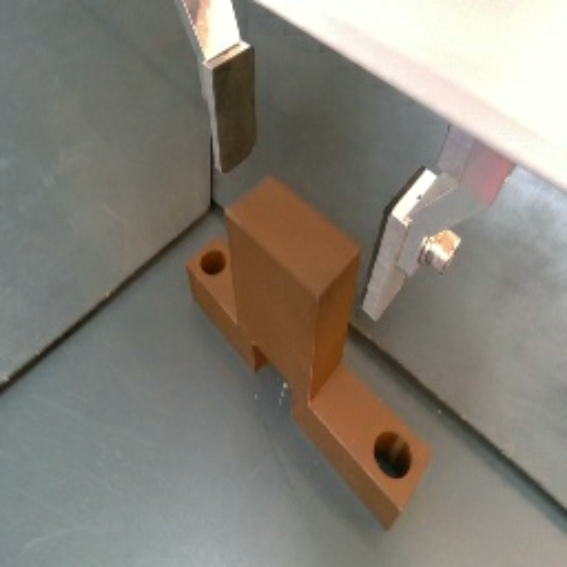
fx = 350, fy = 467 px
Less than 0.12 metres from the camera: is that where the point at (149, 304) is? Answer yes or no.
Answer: no
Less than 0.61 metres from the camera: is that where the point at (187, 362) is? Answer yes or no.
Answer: yes
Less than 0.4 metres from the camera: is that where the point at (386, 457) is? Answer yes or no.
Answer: yes
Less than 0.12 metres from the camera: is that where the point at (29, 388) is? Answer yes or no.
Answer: no
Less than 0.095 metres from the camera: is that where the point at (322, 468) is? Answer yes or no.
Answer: no
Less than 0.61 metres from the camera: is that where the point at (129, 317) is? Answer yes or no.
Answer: yes
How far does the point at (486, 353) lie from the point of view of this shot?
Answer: 0.206 metres
